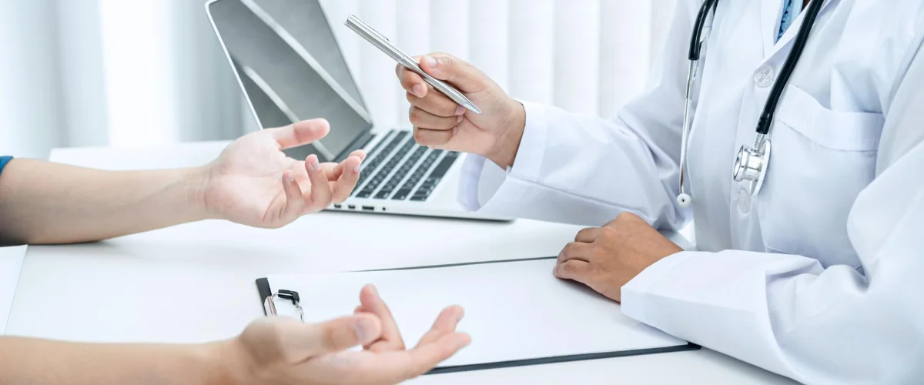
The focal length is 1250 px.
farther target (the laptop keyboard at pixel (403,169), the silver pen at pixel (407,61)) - The laptop keyboard
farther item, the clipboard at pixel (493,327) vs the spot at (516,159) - The spot at (516,159)
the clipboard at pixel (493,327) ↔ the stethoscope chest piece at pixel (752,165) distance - 9.6 inches
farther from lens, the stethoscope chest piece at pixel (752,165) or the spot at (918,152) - The stethoscope chest piece at pixel (752,165)
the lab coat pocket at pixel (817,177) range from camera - 37.6 inches
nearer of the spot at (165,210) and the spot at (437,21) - The spot at (165,210)
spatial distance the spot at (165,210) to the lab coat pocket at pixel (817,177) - 22.7 inches
